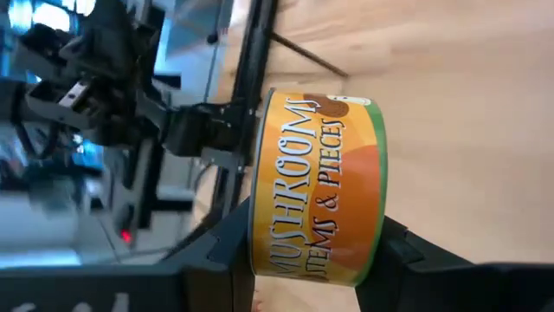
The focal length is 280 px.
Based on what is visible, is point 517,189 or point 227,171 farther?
point 227,171

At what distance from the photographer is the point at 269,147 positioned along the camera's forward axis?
72mm

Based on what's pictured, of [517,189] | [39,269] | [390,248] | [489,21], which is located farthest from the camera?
[489,21]

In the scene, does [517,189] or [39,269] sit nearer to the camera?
[39,269]

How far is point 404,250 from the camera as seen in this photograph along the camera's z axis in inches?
2.55

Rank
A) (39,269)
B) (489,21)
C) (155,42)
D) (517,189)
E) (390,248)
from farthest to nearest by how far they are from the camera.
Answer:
1. (155,42)
2. (489,21)
3. (517,189)
4. (390,248)
5. (39,269)

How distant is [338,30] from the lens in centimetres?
42.7

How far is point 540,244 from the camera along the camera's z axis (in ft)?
0.743

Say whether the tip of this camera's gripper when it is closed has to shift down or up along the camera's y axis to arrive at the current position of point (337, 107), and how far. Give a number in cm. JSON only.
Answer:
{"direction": "up", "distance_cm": 3.3}

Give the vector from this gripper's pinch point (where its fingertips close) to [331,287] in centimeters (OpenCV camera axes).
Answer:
(6.6, 15.5, 26.8)

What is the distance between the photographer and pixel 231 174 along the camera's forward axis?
1.857 feet

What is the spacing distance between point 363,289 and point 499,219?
0.791ft

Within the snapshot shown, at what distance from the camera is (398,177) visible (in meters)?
0.325

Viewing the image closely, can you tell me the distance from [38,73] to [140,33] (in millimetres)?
124

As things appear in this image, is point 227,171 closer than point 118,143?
No

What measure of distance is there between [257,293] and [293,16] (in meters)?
0.504

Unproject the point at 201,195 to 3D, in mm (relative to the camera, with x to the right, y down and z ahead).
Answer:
(-180, 92, 695)

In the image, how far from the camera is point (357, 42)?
1.302 feet

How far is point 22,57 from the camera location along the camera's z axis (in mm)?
302

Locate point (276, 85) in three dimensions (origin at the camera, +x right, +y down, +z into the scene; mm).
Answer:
(5, -136, 529)

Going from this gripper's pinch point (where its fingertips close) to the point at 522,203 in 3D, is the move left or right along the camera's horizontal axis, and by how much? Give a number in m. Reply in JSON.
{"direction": "right", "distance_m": 0.201}

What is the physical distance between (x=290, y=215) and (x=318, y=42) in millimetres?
442

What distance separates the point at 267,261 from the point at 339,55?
40.0 cm

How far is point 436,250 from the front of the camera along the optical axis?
0.064 m

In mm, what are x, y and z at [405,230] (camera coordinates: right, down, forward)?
(35, 19, 75)

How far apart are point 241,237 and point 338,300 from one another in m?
0.348

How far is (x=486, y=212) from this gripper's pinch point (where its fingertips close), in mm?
238
